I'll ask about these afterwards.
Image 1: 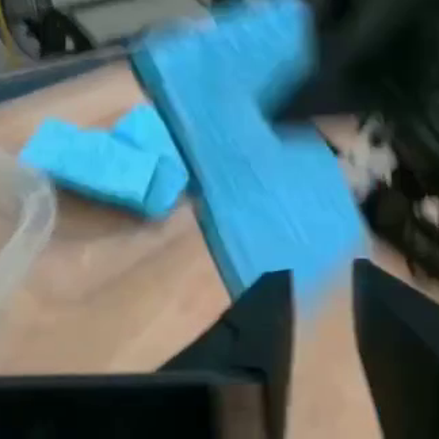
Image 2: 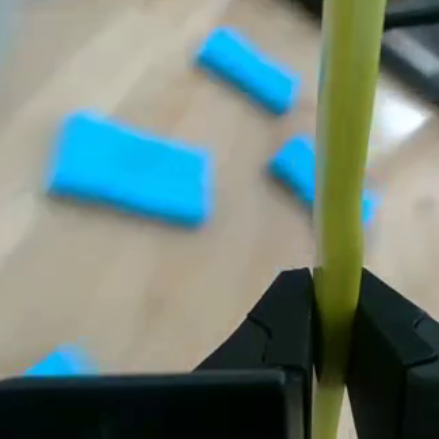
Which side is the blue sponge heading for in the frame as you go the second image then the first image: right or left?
left
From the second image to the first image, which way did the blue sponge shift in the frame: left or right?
left
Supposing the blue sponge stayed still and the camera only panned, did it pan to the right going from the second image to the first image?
yes
